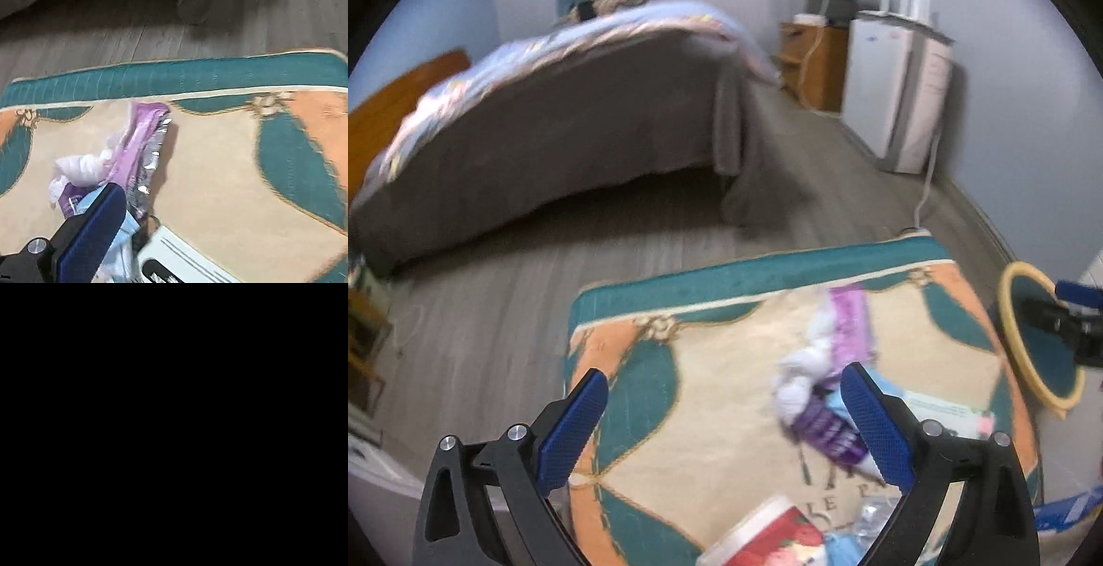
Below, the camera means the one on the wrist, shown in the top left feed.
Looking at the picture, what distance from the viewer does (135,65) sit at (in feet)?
1.149

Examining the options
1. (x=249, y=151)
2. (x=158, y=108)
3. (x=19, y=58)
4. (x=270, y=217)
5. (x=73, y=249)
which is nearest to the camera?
(x=73, y=249)

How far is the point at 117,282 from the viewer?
0.791 feet

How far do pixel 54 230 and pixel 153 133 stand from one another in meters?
0.168

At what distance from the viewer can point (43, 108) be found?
0.368 m

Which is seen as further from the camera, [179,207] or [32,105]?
[32,105]

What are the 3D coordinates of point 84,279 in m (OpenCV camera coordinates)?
(-0.031, 0.044, 0.081)

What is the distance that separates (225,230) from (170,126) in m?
0.125

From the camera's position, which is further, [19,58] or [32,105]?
[19,58]

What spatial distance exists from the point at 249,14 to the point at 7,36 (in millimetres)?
928

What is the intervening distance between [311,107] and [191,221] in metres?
0.168

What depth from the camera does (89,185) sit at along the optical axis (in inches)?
11.09

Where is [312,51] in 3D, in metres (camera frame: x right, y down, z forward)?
(0.164, -0.108, 0.298)

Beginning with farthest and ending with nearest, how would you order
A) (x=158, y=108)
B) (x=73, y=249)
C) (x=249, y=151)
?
(x=158, y=108) → (x=249, y=151) → (x=73, y=249)

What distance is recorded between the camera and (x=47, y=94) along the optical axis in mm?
375

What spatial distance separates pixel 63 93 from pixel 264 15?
543 millimetres

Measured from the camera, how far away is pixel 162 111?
292 millimetres

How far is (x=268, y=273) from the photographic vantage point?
0.722 feet

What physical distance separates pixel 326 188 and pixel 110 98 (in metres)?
0.262

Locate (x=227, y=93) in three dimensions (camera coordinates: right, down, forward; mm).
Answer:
(56, -52, 298)

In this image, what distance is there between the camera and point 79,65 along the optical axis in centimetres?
74.2

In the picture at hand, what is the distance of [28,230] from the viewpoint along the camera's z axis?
0.310 meters

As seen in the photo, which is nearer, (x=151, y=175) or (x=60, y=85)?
(x=151, y=175)
